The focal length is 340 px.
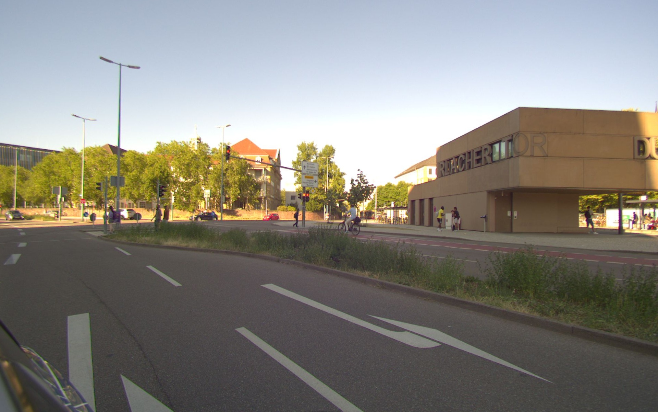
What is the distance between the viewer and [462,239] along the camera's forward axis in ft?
65.3

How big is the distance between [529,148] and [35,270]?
2343cm

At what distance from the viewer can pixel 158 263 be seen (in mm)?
9846

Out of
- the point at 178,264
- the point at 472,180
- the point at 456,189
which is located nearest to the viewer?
the point at 178,264

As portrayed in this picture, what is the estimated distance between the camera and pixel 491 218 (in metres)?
23.8

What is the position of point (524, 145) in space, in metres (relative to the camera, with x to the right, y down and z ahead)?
(11.92, -3.45, 20.35)

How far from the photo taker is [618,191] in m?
21.0

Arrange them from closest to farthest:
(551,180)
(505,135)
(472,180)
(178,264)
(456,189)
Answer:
(178,264) → (551,180) → (505,135) → (472,180) → (456,189)

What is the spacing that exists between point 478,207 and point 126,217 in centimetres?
4690

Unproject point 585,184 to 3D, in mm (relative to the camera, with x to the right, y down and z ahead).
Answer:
(15676, -1174, 20510)

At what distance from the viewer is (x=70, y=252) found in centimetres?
1298

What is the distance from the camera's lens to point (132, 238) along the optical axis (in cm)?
1729

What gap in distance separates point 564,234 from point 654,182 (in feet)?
18.3

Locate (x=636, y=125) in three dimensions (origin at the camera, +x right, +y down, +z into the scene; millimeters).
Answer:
(19063, -4663, 20828)

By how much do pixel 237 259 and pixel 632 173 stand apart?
78.4 feet

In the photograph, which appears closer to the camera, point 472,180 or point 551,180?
point 551,180

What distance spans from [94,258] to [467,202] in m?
24.4

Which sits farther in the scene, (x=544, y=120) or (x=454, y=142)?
(x=454, y=142)

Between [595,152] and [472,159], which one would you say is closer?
[595,152]

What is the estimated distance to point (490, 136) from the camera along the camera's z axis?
23558 millimetres

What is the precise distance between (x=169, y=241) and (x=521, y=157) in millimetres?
19980

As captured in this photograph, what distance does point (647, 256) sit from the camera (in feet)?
41.7

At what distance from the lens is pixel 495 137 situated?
2288 centimetres
